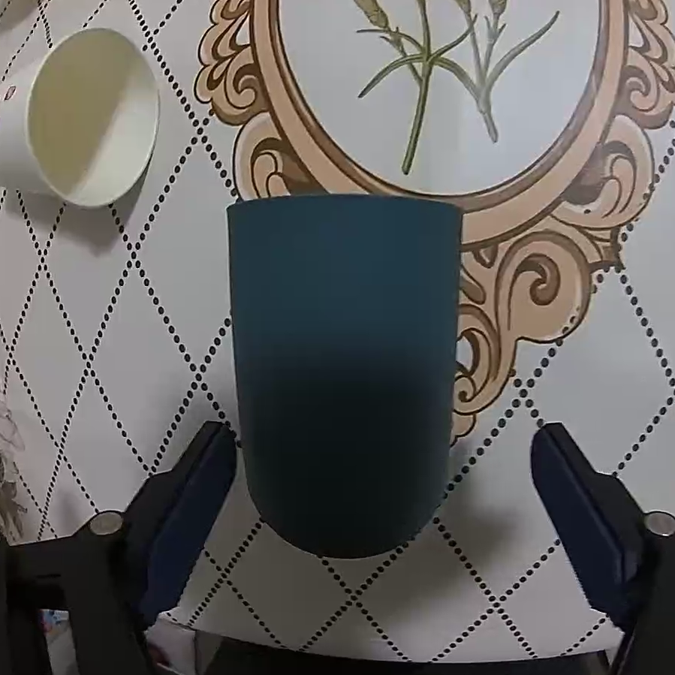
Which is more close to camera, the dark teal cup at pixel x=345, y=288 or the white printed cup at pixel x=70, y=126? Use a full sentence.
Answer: When the dark teal cup at pixel x=345, y=288 and the white printed cup at pixel x=70, y=126 are compared by distance to the camera, the closer is the dark teal cup.
